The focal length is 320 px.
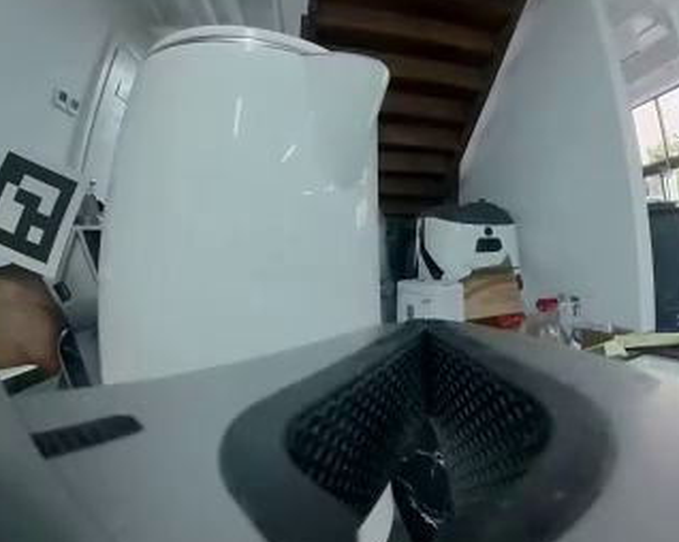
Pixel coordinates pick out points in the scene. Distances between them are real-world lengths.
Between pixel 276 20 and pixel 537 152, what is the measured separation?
2.006 meters

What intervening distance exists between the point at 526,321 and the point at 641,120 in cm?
800.5

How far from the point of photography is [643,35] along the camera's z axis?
9.592 ft

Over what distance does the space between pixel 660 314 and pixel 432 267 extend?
123.5cm

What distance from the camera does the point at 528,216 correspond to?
1.702 metres

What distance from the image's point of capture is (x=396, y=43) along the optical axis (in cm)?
165.7

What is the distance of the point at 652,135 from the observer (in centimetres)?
477.4

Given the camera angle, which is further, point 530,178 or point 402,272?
point 402,272

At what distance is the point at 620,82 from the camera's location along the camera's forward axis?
0.903 metres

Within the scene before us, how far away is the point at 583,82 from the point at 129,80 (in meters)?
2.999

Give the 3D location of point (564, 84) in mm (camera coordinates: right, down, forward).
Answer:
(1153, -928, 1201)

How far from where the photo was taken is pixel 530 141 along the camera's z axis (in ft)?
5.211

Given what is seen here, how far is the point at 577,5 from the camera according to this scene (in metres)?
0.959

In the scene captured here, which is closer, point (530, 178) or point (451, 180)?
point (530, 178)

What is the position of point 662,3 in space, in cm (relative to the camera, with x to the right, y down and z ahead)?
(197.6, -156.2, 87.4)

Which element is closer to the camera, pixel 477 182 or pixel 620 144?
pixel 620 144

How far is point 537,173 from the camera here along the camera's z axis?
156.6cm

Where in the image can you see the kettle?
(240, 197)
